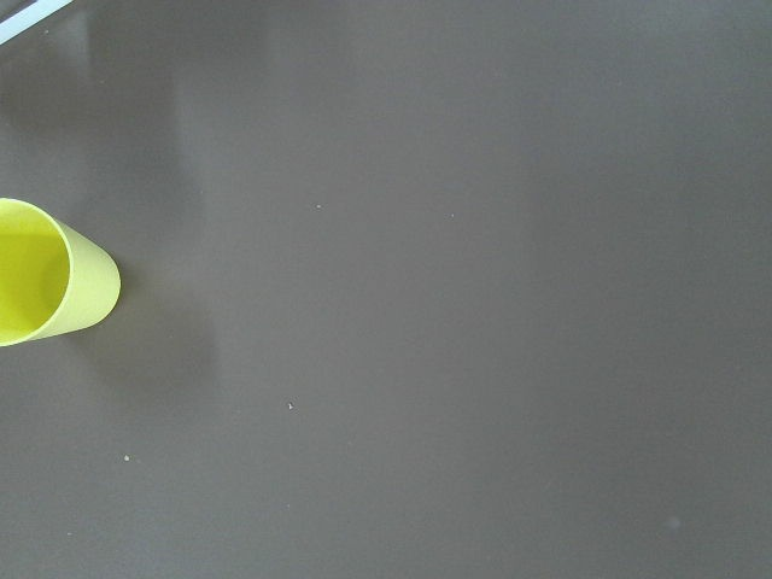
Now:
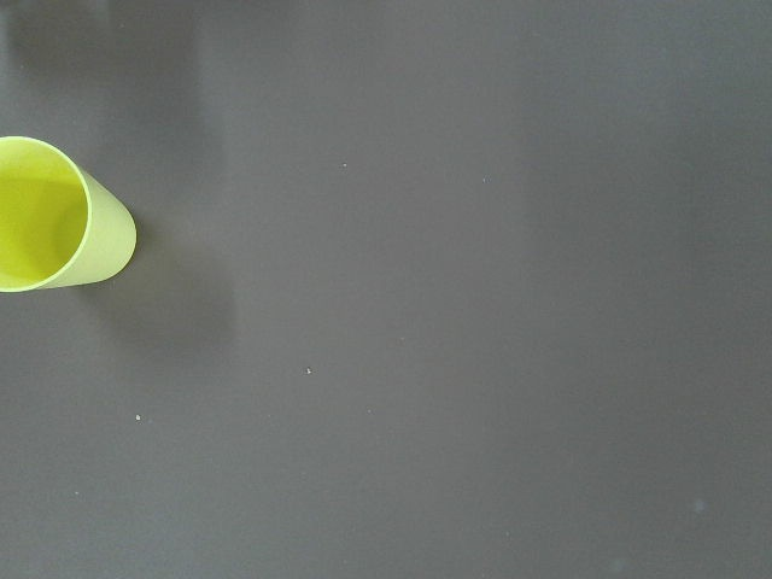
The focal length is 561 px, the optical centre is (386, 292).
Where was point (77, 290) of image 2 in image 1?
[65, 338]
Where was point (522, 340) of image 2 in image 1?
[497, 368]
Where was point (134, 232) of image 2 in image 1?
[118, 278]
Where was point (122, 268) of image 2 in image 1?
[107, 313]
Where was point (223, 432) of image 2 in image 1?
[210, 469]
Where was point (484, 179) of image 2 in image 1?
[453, 213]
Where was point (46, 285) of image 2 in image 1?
[35, 336]
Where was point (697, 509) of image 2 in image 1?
[676, 527]
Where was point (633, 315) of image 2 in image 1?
[604, 339]
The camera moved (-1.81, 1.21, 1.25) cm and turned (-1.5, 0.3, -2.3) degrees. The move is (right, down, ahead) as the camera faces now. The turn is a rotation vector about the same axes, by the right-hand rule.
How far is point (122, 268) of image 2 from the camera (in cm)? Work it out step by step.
Match in image 1: (107, 313)
Lens distortion: small
Without the rotation = (107, 313) rotated by (1.5, -0.3, 2.3) degrees = (103, 287)
Parallax in x = 103 - 122 = -19 px
Pixels from centre = 103 - 386 = -283 px
Depth = (focal length * move right - pixels from centre * move ahead) / parallax = (561 * (-1.81) - (-283) * 1.25) / (-19) = (-1015.41 - (-353.75)) / (-19) = -661.66 / (-19) = 34.8 cm
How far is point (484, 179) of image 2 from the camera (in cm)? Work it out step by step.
Match in image 1: (453, 213)
Lens distortion: small
Without the rotation = (453, 213) rotated by (1.5, -0.3, 2.3) degrees = (454, 201)
Parallax in x = 454 - 484 = -30 px
Pixels from centre = 454 - 386 = 68 px
Depth = (focal length * move right - pixels from centre * move ahead) / parallax = (561 * (-1.81) - 68 * 1.25) / (-30) = (-1015.41 - 85) / (-30) = -1100.41 / (-30) = 36.7 cm
